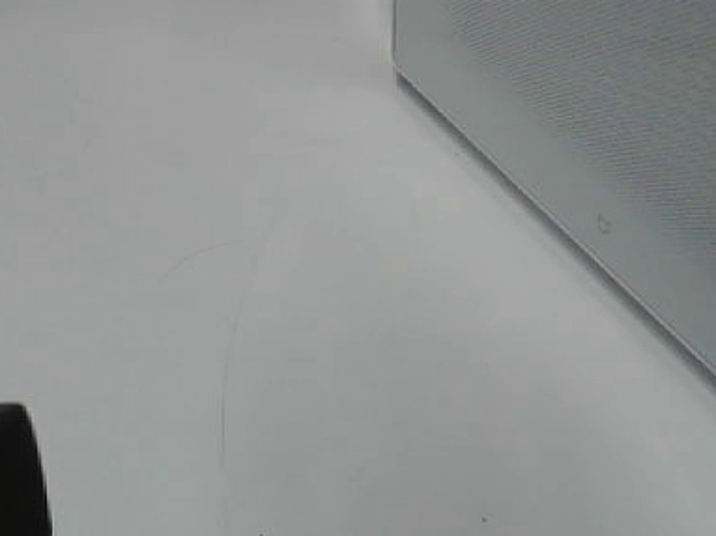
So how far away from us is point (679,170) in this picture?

~35.1 cm.

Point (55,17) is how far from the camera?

~56.4 cm.

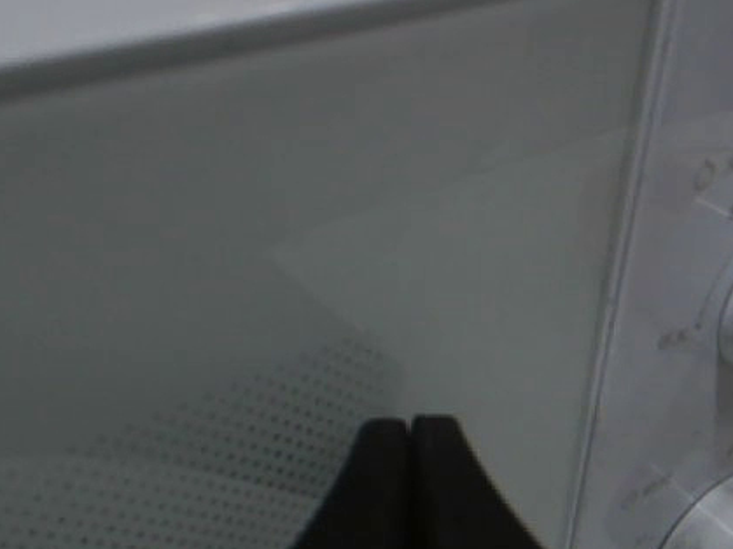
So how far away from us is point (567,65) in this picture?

~11.2 cm.

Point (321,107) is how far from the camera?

~9.6 cm.

